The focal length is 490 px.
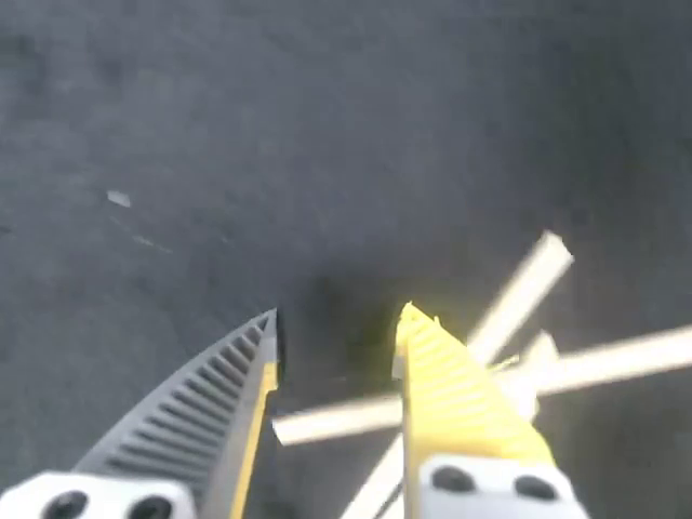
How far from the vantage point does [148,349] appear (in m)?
0.153

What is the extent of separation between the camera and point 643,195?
0.447 ft

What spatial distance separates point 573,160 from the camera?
0.434 ft

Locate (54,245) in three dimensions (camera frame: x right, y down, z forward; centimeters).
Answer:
(-7.8, -0.2, 13.8)

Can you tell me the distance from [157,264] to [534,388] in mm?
126

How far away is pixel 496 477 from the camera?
7.2 cm

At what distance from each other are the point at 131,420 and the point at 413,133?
3.64 inches

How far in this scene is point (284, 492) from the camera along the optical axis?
18.0cm

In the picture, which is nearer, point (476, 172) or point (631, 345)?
point (476, 172)

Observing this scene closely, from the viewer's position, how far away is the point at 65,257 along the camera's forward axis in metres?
0.139

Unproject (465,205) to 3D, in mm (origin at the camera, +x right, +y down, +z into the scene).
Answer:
(36, -13, 137)

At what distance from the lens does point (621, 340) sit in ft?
0.512

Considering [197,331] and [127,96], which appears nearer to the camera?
[127,96]

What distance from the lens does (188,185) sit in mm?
132

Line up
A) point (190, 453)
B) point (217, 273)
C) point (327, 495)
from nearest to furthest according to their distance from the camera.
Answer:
point (190, 453) → point (217, 273) → point (327, 495)

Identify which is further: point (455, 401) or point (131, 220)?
point (131, 220)

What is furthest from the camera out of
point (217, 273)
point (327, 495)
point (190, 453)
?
point (327, 495)

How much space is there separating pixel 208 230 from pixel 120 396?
0.067 m

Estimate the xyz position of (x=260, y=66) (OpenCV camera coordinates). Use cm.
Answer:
(-1.8, -4.5, 12.1)

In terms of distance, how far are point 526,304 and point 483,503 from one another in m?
0.090

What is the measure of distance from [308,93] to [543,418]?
132 mm

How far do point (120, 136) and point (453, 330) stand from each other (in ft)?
0.360

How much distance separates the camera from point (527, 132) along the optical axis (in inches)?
5.08
